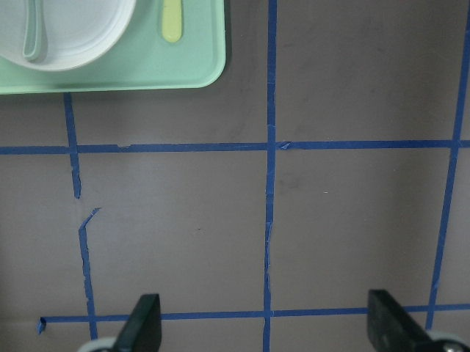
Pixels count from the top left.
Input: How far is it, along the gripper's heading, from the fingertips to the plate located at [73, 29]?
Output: 0.238 meters ahead.
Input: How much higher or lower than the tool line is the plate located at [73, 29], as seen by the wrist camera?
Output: It's 0.199 meters up.
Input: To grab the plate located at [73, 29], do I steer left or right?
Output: I'd say left.
